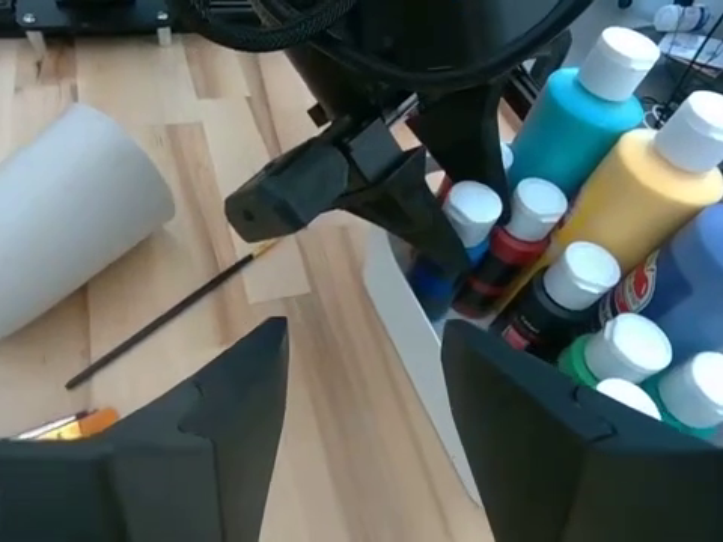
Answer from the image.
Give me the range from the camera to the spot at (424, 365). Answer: 268 mm
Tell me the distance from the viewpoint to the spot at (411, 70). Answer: 182 mm
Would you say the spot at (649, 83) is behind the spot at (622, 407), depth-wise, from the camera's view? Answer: yes
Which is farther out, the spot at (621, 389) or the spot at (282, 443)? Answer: the spot at (282, 443)
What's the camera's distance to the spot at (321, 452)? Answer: 257 mm
